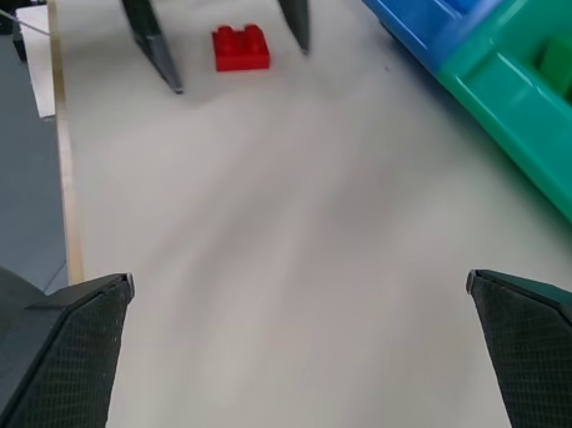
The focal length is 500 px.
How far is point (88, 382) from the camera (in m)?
0.077
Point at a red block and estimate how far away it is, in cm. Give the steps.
Position in the image: (241, 50)
Edge pixels: (213, 50), (267, 45)
Apparent size = sqrt((267 - 213)^2 + (50 - 45)^2) = 54 px
Real size: about 3.1 cm
Distance from the camera = focal length * real size / apparent size = 500 * 3.1 / 54 = 28.7 cm
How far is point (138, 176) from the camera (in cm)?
23.2
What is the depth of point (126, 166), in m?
0.236
